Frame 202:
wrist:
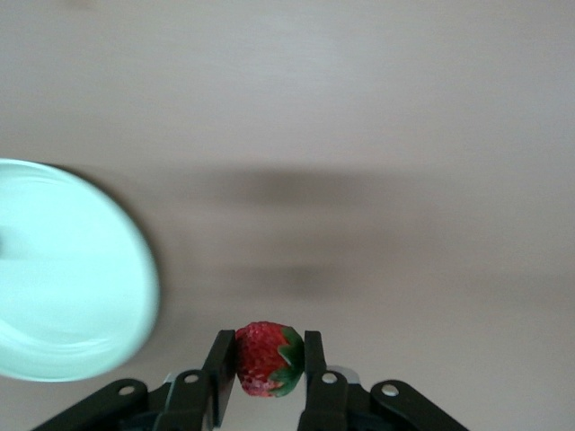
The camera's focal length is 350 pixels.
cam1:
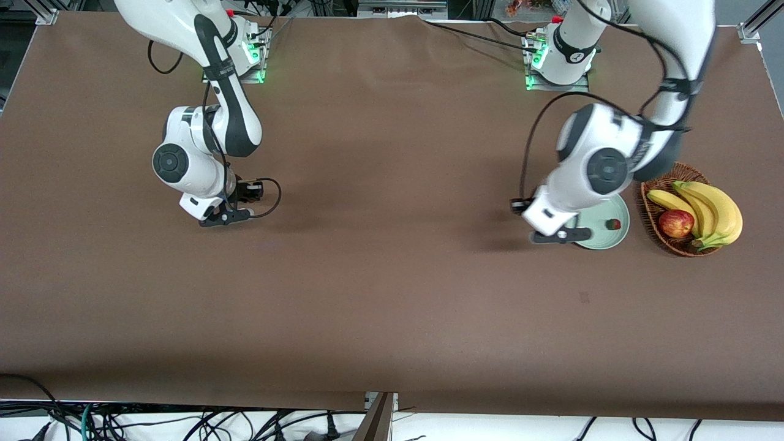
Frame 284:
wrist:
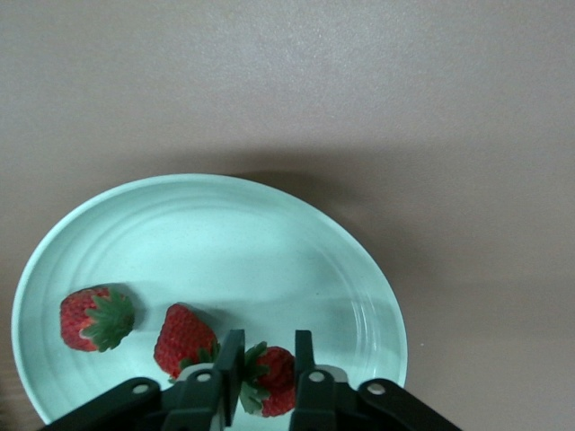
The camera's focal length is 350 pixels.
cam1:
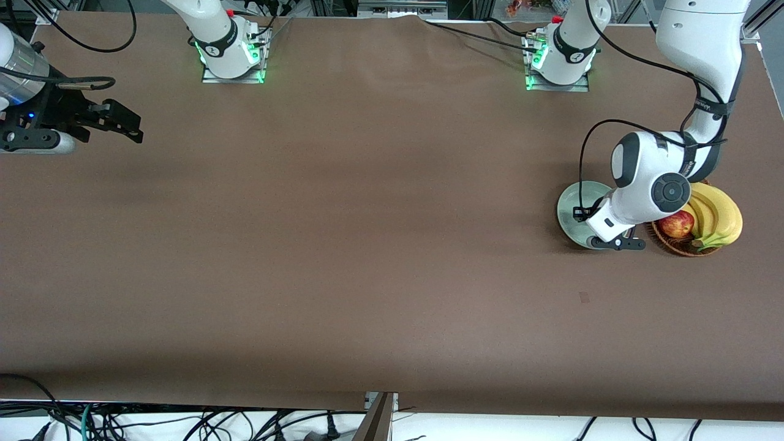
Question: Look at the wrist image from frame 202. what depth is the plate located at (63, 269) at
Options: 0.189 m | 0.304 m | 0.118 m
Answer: 0.304 m

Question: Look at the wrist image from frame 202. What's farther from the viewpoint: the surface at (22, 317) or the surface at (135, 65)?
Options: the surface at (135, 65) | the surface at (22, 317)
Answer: the surface at (22, 317)

